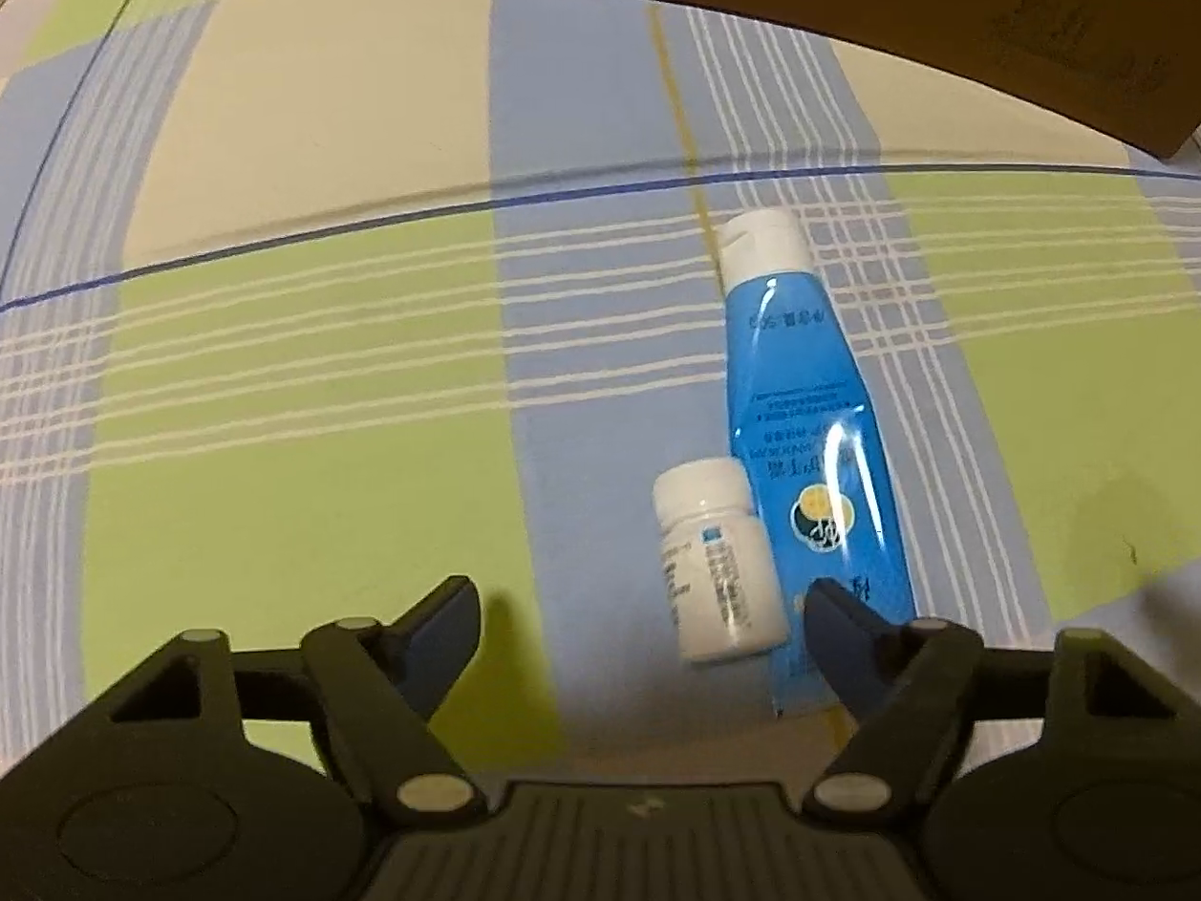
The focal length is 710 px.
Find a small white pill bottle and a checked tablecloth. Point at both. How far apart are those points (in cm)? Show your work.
Small white pill bottle: at (718, 571), depth ≈ 16.2 cm
Checked tablecloth: at (300, 423), depth ≈ 19.6 cm
Offset across the image ≈ 12.5 cm
Depth offset = 19.6 − 16.2 = 3.4 cm
Straight-line distance = √(offset across the image² + depth offset²) = √(12.5² + 3.4²) = 13.0 cm
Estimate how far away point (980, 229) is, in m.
0.24
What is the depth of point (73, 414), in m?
0.19
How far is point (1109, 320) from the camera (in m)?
0.23
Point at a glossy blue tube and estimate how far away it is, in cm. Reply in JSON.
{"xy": [805, 442], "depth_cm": 19.2}
